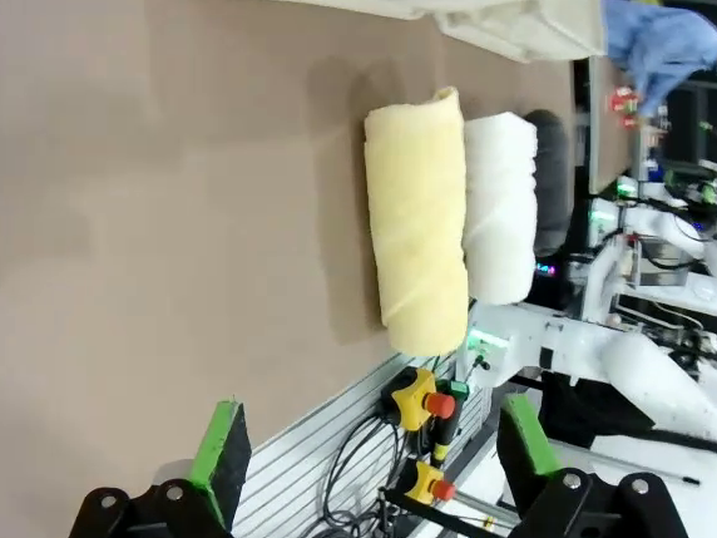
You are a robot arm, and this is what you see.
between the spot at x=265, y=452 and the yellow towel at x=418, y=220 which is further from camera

The spot at x=265, y=452, I'd say.

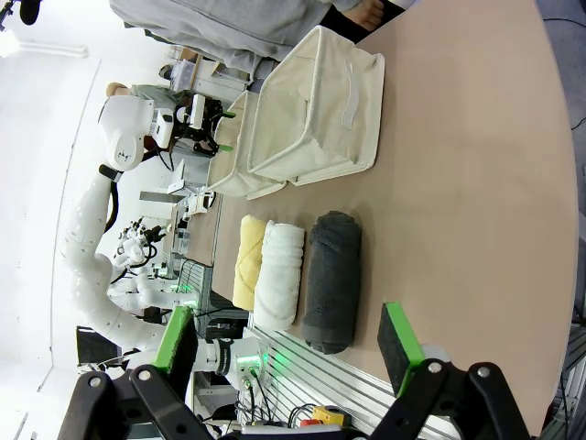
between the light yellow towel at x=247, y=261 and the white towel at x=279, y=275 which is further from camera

The light yellow towel, I'd say.

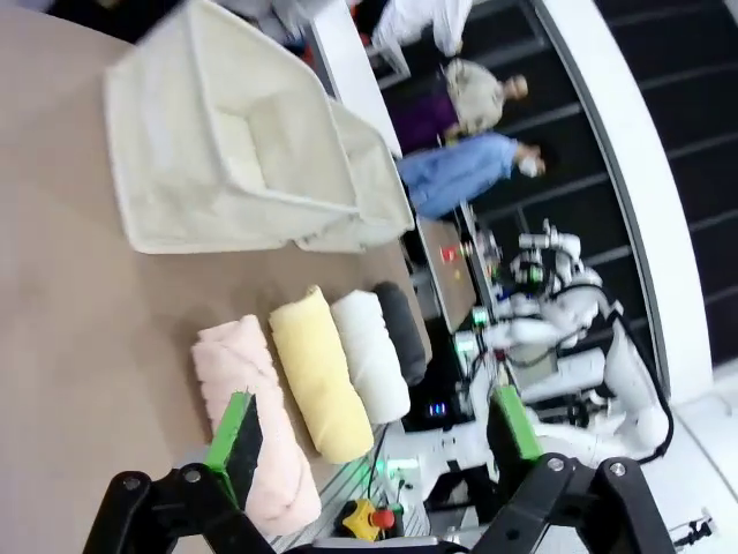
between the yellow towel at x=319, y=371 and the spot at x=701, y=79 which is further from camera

The spot at x=701, y=79, I'd say.

